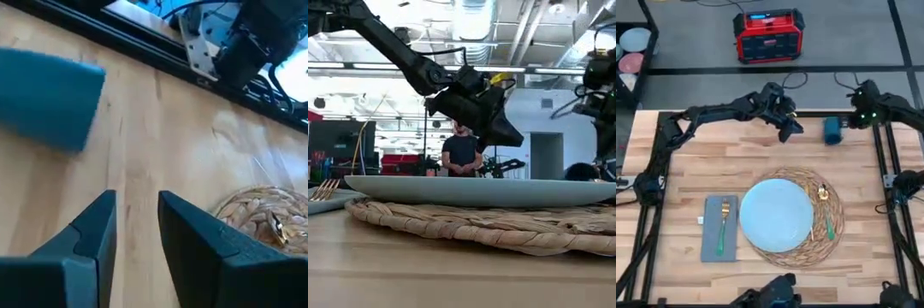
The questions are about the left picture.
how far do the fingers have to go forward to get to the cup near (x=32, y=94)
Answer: The cup near (x=32, y=94) is 11.1 cm ahead.
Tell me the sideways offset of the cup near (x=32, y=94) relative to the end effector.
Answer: 7.2 cm left or so.
